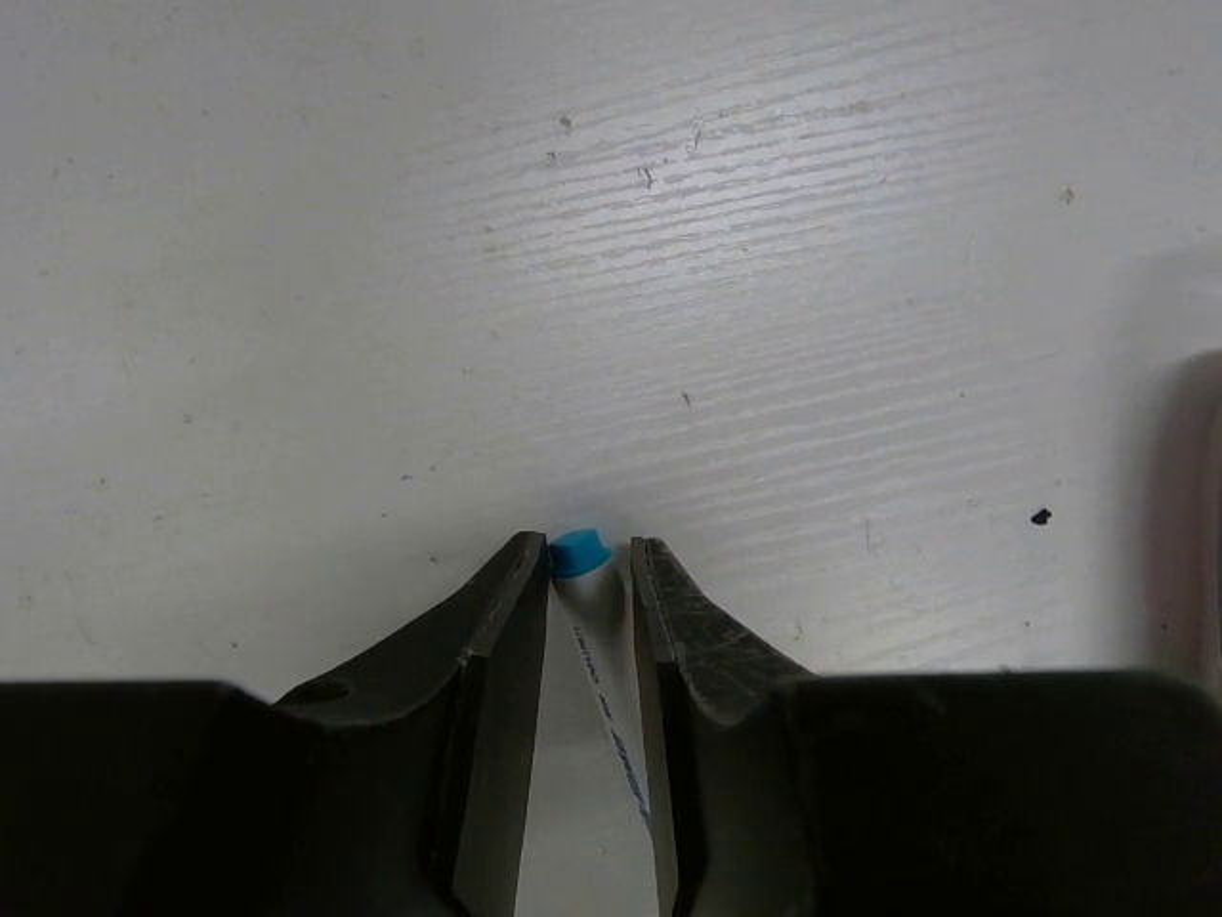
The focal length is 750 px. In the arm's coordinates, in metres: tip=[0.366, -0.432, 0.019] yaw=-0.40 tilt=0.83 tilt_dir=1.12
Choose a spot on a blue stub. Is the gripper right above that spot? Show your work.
Blue stub: at (579, 553)
Going straight down, the gripper lands at: (587, 550)
Offset right in the picture ≈ -0.001 m
Offset up in the picture ≈ 0.001 m
Picture right, in the arm's axes = (cos(yaw), sin(yaw)) = (cos(-0.40), sin(-0.40)) = (0.921, -0.389)
Picture up, in the arm's axes = (-sin(yaw), cos(yaw)) = (0.389, 0.921)
Move = offset right × picture right + offset up × picture up = -0.001 × (0.921, -0.389) + 0.001 × (0.389, 0.921) = (-0.001, 0.001) m
Target = tip + move = (0.366, -0.432) + (-0.001, 0.001) = (0.365, -0.431) m
Length of the move = √((-0.001)² + 0.001²) = 0.001 m
Lined up (within 0.02 m)? 0.001 < 0.02, so yes
